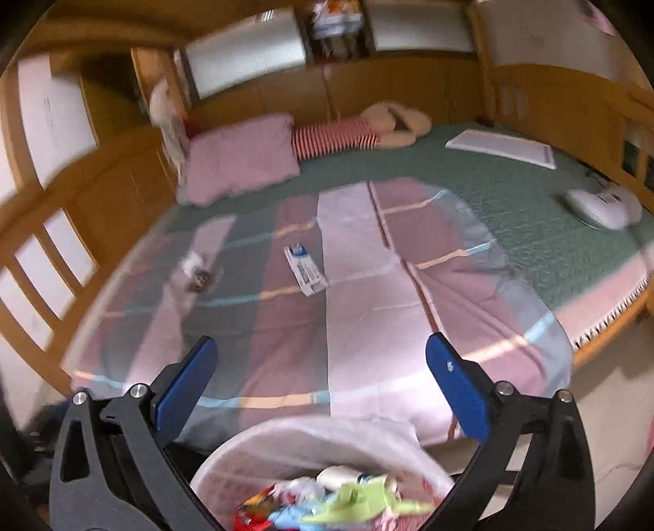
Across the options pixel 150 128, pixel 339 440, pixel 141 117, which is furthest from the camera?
pixel 141 117

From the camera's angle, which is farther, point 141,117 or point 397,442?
point 141,117

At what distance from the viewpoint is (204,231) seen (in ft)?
2.43

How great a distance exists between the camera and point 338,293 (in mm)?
409

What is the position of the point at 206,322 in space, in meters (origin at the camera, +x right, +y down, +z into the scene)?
(-0.217, 0.106, 0.421)

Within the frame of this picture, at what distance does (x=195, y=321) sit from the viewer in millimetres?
428

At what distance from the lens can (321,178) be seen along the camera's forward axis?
862mm

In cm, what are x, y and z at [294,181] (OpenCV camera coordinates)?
(-10.8, -31.2, 90.1)

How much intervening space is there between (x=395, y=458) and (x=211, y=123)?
1.69 metres

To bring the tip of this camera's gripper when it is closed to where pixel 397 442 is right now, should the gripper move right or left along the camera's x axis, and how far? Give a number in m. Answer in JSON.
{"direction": "right", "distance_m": 0.064}

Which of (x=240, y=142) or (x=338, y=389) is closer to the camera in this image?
(x=338, y=389)

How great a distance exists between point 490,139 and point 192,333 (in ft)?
4.50

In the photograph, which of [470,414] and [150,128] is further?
[150,128]

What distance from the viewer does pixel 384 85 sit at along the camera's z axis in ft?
3.84

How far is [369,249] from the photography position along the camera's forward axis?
469 mm

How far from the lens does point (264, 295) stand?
445 mm

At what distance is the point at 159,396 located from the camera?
6.2cm

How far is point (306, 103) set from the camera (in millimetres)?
1242

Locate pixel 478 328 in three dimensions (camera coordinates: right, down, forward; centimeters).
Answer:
(20.9, 8.6, 28.7)

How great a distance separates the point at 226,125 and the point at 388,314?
1482 millimetres

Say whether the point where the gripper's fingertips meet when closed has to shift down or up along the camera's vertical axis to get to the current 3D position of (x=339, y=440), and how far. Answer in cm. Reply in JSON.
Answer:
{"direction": "down", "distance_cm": 13.0}

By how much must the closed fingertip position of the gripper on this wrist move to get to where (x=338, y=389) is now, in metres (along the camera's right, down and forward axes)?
(0.017, 0.115, 0.151)

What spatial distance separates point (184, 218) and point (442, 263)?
963mm

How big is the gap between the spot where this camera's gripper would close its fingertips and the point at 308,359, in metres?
0.22

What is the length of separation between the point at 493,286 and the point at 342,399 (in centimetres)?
27.8

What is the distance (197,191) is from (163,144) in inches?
15.96

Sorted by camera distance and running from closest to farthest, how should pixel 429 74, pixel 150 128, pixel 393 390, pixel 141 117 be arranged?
1. pixel 393 390
2. pixel 150 128
3. pixel 429 74
4. pixel 141 117
